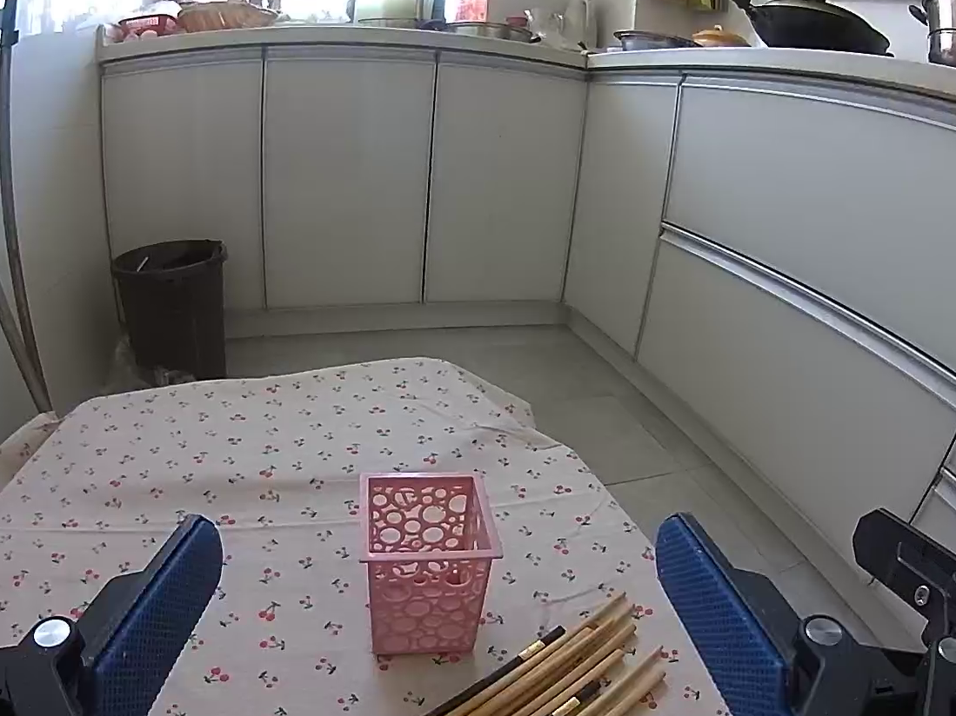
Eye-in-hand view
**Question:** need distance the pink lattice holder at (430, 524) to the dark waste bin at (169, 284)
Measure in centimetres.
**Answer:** 82.2 centimetres.

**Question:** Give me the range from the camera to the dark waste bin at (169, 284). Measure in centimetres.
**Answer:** 92.8 centimetres.

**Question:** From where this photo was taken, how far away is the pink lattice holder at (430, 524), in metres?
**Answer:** 0.349 metres.

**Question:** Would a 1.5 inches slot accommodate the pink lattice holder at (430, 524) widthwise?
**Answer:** Nope.

